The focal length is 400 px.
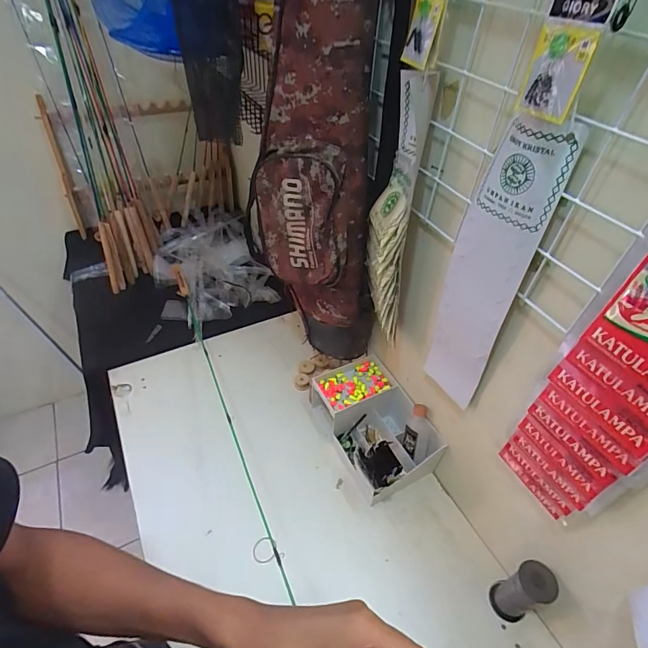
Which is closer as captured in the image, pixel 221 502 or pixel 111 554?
pixel 111 554

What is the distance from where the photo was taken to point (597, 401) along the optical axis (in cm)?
36.9

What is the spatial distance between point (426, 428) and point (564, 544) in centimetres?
24.7

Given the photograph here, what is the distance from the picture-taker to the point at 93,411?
0.933 m

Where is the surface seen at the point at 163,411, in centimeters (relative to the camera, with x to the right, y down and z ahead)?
(-32.8, 17.9, 81.4)

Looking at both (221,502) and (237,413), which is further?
(237,413)

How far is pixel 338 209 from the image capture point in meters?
0.590

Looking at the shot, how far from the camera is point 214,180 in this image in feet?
4.165

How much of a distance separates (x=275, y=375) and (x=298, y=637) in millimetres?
636

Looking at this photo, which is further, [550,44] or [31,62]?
[31,62]

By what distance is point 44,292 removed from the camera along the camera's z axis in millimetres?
1308

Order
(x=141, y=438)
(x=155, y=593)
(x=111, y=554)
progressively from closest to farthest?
(x=155, y=593), (x=111, y=554), (x=141, y=438)

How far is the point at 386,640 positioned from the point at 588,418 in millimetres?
269

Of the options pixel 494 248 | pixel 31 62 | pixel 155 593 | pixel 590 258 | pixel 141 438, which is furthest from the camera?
pixel 31 62

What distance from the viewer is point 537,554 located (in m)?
0.543

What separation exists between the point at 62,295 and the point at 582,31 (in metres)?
1.477

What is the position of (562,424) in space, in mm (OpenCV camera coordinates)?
(249, 105, 417)

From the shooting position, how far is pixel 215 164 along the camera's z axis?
121.6cm

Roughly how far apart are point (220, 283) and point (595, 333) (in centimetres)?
84.6

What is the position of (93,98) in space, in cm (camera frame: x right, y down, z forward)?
(-53.2, -52.0, 92.0)

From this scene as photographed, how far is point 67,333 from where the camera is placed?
137.9cm

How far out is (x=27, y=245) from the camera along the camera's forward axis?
1.229m

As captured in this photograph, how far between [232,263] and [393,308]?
1.995 feet
